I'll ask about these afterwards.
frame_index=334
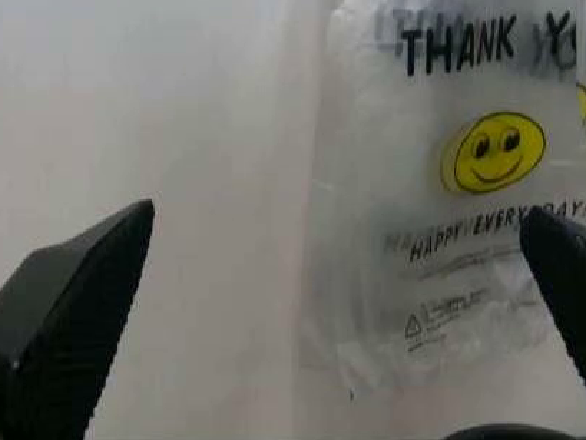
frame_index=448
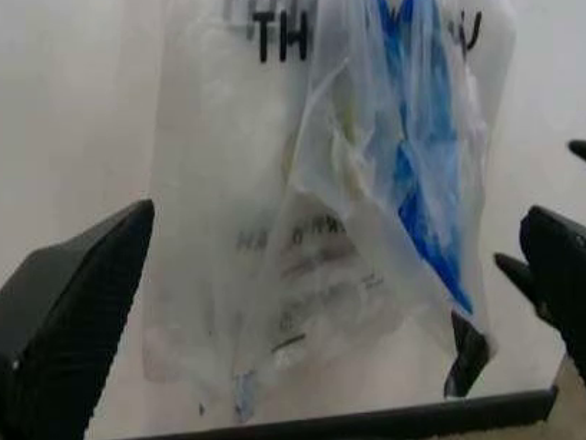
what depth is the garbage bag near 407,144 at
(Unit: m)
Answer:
0.397 m
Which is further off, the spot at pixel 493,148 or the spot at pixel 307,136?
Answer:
The spot at pixel 493,148
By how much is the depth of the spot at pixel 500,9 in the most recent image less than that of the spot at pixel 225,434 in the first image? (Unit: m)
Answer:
0.128 m
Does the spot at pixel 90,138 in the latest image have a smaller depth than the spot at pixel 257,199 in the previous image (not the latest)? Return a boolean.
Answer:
True
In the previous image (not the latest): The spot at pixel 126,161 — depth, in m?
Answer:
0.465 m
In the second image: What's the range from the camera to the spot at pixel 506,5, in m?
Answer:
0.454 m
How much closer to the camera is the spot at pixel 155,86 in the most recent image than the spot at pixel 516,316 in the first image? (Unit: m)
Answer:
0.098 m
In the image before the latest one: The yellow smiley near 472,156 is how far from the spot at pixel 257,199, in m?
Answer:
0.217 m
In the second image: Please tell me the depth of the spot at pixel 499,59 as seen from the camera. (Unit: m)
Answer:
0.467 m
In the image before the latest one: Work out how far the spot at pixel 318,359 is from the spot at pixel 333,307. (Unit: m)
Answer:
0.040 m
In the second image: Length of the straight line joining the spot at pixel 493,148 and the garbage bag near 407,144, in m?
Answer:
0.214 m
